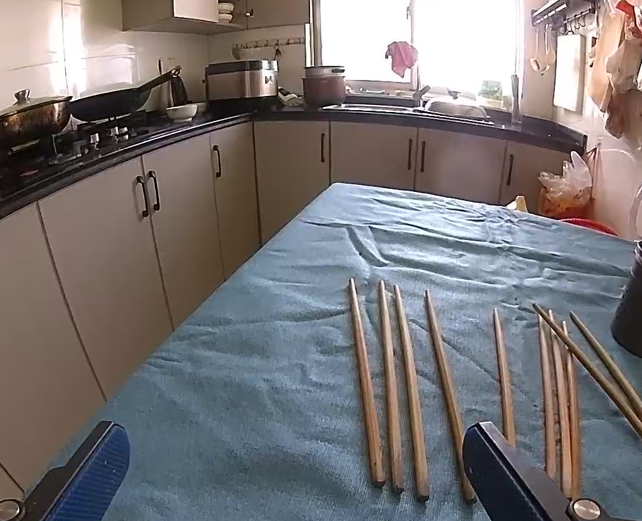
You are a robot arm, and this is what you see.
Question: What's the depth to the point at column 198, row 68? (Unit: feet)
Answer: 6.7 feet

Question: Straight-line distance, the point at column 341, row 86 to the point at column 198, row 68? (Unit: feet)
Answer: 2.8 feet

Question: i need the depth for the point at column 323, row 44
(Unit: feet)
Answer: 6.7 feet

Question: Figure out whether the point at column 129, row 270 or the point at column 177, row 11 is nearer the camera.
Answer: the point at column 129, row 270

